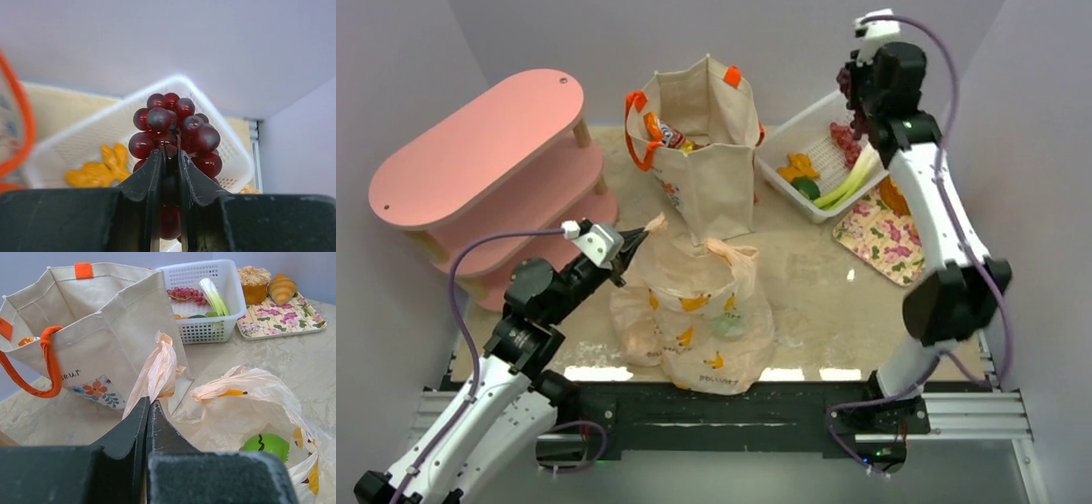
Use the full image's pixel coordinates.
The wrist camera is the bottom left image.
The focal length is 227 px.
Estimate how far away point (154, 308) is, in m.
0.389
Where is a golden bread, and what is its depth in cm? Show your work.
Location: (282, 286)
Edge pixels: (272, 300), (289, 278)
Span in pixels = √((289 - 272)² + (300 - 278)²) = 28 px
True span ≈ 8.3 cm
Depth = focal length · true span / span in pixels = 227 · 8.3 / 28 = 67.3 cm
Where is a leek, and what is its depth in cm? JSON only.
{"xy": [214, 295], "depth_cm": 69.1}
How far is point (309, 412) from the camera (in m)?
0.426
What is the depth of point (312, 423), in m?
0.405
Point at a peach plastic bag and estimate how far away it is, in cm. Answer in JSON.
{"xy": [246, 399], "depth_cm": 31.5}
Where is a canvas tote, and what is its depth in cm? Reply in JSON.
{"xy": [107, 324], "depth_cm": 31.4}
